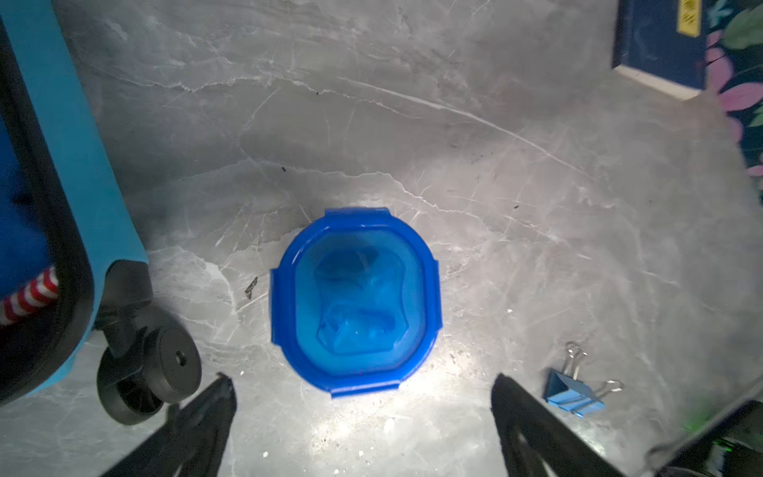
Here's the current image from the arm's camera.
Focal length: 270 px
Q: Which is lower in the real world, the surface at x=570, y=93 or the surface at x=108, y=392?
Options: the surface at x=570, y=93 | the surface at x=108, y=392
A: the surface at x=570, y=93
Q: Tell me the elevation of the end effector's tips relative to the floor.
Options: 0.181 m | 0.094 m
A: 0.181 m
